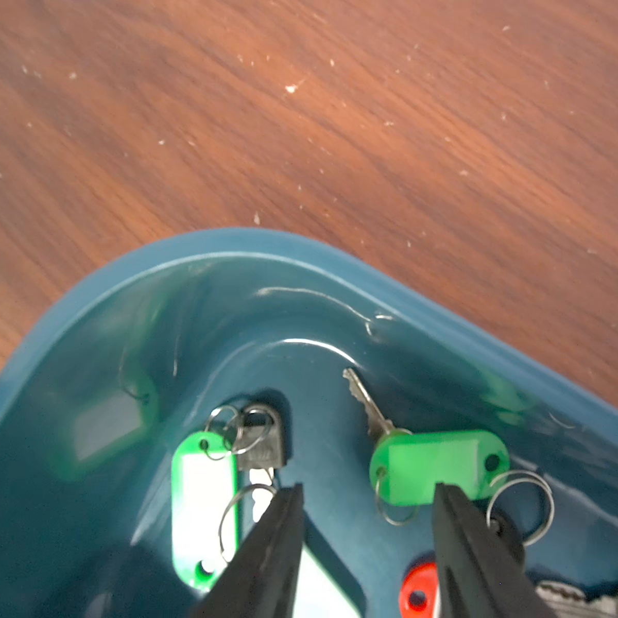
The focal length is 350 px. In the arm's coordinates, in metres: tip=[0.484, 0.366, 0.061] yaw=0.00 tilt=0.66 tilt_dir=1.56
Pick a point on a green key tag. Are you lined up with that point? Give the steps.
Green key tag: at (457, 458)
Going straight down, the gripper lands at: (352, 478)
Error right in the image ≈ 0.036 m
Error up in the image ≈ 0.008 m
Image right, in the arm's axes = (cos(yaw), sin(yaw)) = (cos(0.00), sin(0.00)) = (1.000, 0.000)
Image up, in the arm's axes = (-sin(yaw), cos(yaw)) = (0.000, 1.000)
Move = error right × image right + error up × image up = 0.036 × (1.000, 0.000) + 0.008 × (0.000, 1.000) = (0.036, 0.008) m
Target = tip + move = (0.484, 0.366) + (0.036, 0.008) = (0.520, 0.374) m
Distance to move = √(0.036² + 0.008²) = 0.037 m
Lined up (within 0.02 m)? 0.037 ≥ 0.02, so no
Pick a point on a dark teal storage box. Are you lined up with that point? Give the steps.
Dark teal storage box: at (65, 496)
Going straight down, the gripper lands at: (352, 478)
Error right in the image ≈ -0.077 m
Error up in the image ≈ 0.003 m
Image right, in the arm's axes = (cos(yaw), sin(yaw)) = (cos(0.00), sin(0.00)) = (1.000, 0.000)
Image up, in the arm's axes = (-sin(yaw), cos(yaw)) = (0.000, 1.000)
Move = error right × image right + error up × image up = -0.077 × (1.000, 0.000) + 0.003 × (0.000, 1.000) = (-0.077, 0.003) m
Target = tip + move = (0.484, 0.366) + (-0.077, 0.003) = (0.407, 0.369) m
Distance to move = √((-0.077)² + 0.003²) = 0.077 m
Lined up (within 0.02 m)? 0.077 ≥ 0.02, so no
